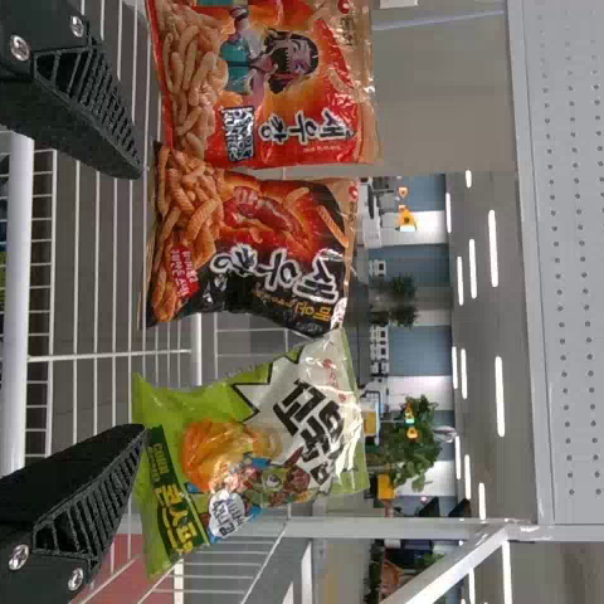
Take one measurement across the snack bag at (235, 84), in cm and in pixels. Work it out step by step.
True span ≈ 20.2 cm
Opposite edges: (160, 84), (373, 84)
Span in the image = 373 - 160 = 213 px
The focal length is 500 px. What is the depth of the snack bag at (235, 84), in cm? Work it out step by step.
Depth = focal length · true span / span in the image = 500 · 20.2 / 213 = 47.4 cm
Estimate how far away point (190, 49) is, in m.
0.444
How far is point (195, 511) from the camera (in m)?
0.402
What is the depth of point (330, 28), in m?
0.463
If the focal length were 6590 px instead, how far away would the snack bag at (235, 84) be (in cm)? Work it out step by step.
Depth = focal length · true span / span in the image = 6590 · 20.2 / 213 = 625.0 cm
